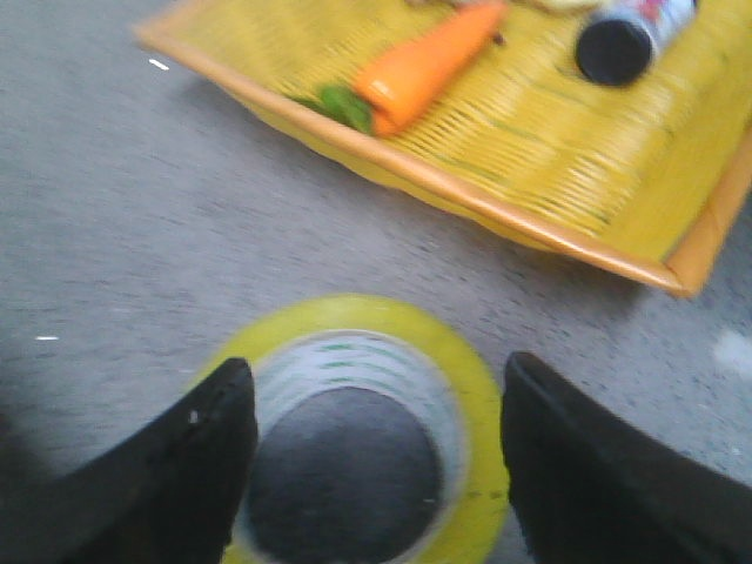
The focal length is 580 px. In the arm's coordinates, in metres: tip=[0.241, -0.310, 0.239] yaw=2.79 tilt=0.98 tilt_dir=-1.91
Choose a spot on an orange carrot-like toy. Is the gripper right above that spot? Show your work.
Orange carrot-like toy: pixel (405, 79)
Going straight down, the gripper lands at: (364, 540)
Gap right in the picture ≈ 0.016 m
Gap up in the picture ≈ 0.218 m
Picture right, in the arm's axes = (cos(yaw), sin(yaw)) = (cos(2.79), sin(2.79)) = (-0.939, 0.344)
Picture up, in the arm's axes = (-sin(yaw), cos(yaw)) = (-0.344, -0.939)
Move = gap right * picture right + gap up * picture up = 0.016 * (-0.939, 0.344) + 0.218 * (-0.344, -0.939) = (-0.090, -0.199) m
Goal = tip + move = (0.241, -0.310) + (-0.090, -0.199) = (0.151, -0.509) m
Length of the move = sqrt((-0.090)^2 + (-0.199)^2) = 0.218 m
Lined up (within 0.02 m)? 0.218 >= 0.02, so no
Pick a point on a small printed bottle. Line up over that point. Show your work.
Small printed bottle: pixel (630, 32)
Going straight down, the gripper lands at: (364, 540)
Gap right in the picture ≈ 0.134 m
Gap up in the picture ≈ 0.239 m
Picture right, in the arm's axes = (cos(yaw), sin(yaw)) = (cos(2.79), sin(2.79)) = (-0.939, 0.344)
Picture up, in the arm's axes = (-sin(yaw), cos(yaw)) = (-0.344, -0.939)
Move = gap right * picture right + gap up * picture up = 0.134 * (-0.939, 0.344) + 0.239 * (-0.344, -0.939) = (-0.208, -0.178) m
Goal = tip + move = (0.241, -0.310) + (-0.208, -0.178) = (0.033, -0.488) m
Length of the move = sqrt((-0.208)^2 + (-0.178)^2) = 0.274 m
Lined up already (within 0.02 m)? 0.274 >= 0.02, so no
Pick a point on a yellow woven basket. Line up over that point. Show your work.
Yellow woven basket: pixel (625, 181)
Going straight down, the gripper lands at: (364, 540)
Gap right in the picture ≈ 0.130 m
Gap up in the picture ≈ 0.168 m
Picture right, in the arm's axes = (cos(yaw), sin(yaw)) = (cos(2.79), sin(2.79)) = (-0.939, 0.344)
Picture up, in the arm's axes = (-sin(yaw), cos(yaw)) = (-0.344, -0.939)
Move = gap right * picture right + gap up * picture up = 0.130 * (-0.939, 0.344) + 0.168 * (-0.344, -0.939) = (-0.180, -0.113) m
Goal = tip + move = (0.241, -0.310) + (-0.180, -0.113) = (0.061, -0.423) m
Length of the move = sqrt((-0.180)^2 + (-0.113)^2) = 0.213 m
Lined up already (within 0.02 m)? 0.213 >= 0.02, so no
